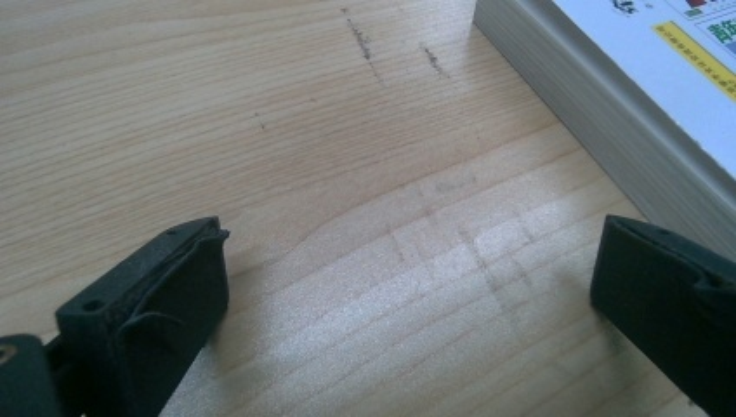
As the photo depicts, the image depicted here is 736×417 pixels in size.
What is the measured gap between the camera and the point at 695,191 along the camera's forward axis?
8.9 centimetres

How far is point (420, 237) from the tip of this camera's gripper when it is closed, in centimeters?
1.0

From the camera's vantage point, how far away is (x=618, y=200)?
0.108m

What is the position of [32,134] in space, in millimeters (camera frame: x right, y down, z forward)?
(-107, -23, 119)

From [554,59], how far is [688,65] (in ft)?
0.106

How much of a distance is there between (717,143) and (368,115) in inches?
3.50

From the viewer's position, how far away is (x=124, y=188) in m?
0.111

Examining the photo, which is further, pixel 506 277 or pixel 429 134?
pixel 429 134

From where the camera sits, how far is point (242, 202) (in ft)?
0.356

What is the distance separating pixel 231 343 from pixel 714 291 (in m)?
0.095

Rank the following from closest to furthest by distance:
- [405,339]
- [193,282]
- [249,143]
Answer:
[193,282] < [405,339] < [249,143]

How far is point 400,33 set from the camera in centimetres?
13.8

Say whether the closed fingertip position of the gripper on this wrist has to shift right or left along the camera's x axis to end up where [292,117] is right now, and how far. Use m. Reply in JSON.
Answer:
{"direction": "left", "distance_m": 0.035}

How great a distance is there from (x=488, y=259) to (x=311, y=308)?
0.158 feet

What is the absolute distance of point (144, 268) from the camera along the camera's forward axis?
62 mm

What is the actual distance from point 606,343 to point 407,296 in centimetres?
5.0

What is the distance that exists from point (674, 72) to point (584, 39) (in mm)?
24

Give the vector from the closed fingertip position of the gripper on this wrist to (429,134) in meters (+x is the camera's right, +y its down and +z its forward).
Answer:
(0.009, -0.030, 0.006)

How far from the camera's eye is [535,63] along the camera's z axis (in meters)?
0.119

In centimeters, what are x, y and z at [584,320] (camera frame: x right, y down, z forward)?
(5.4, 2.8, 9.3)

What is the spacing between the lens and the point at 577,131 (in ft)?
0.378

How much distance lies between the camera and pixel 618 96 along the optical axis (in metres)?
0.098

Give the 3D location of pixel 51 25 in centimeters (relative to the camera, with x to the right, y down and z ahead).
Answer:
(-12.0, -6.9, 14.2)

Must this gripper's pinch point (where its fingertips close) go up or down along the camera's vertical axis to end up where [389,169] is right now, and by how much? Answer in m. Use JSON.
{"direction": "up", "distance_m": 0.018}

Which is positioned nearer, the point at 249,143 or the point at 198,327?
the point at 198,327

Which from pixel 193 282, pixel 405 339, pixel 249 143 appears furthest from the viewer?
pixel 249 143
